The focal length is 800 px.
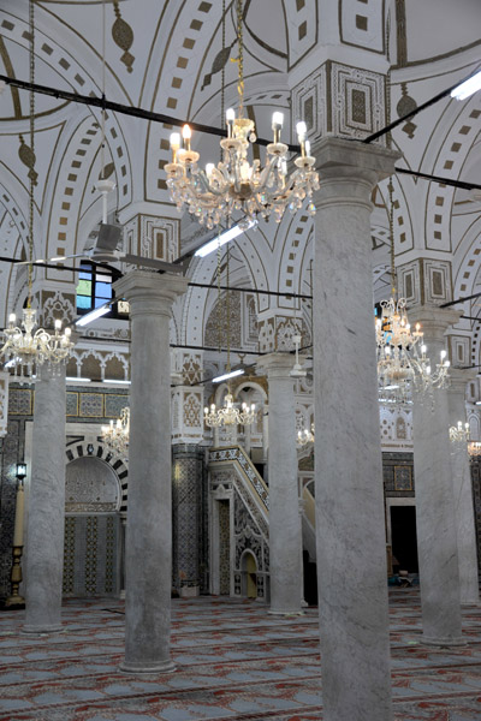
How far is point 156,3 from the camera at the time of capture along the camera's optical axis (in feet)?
24.5

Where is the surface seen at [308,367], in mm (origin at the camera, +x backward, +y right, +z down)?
(-17281, 1463, 142)

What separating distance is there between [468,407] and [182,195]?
1590 cm

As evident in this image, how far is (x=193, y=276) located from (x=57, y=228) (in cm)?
483

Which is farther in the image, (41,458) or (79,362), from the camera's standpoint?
(79,362)

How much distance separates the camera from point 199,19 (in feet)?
24.6

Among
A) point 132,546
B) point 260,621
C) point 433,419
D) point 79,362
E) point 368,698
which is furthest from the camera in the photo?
point 79,362

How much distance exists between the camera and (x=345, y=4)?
5254 mm

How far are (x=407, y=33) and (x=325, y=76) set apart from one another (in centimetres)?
389

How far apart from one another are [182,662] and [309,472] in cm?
962

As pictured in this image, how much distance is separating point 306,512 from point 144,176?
32.7 ft

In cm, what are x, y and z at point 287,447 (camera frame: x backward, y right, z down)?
(-1164, 69, 126)

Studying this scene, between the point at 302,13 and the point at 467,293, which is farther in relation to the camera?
the point at 467,293

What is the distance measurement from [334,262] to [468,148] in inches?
209

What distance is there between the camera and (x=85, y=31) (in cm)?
798

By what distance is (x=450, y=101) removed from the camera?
29.6 feet

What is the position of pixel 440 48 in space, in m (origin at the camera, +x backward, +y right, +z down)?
(-8.59, 2.14, -3.34)

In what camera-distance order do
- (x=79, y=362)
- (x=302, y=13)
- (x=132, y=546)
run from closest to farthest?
(x=302, y=13), (x=132, y=546), (x=79, y=362)

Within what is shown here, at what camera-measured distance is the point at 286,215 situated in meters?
11.9

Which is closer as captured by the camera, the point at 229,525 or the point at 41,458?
the point at 41,458

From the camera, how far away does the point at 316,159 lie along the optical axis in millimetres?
4828

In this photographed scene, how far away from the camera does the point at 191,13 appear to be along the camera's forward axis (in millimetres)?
7457

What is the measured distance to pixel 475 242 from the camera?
1272cm
